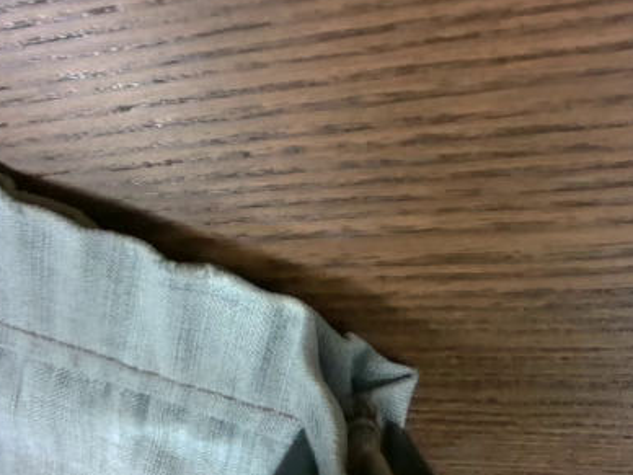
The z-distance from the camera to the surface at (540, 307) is 83 mm.
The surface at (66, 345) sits 108 mm from the camera.
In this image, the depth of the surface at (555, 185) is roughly 77 mm.
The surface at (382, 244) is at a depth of 86 mm.
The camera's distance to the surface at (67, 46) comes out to 88 mm.
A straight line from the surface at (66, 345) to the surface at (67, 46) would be 56 mm long.
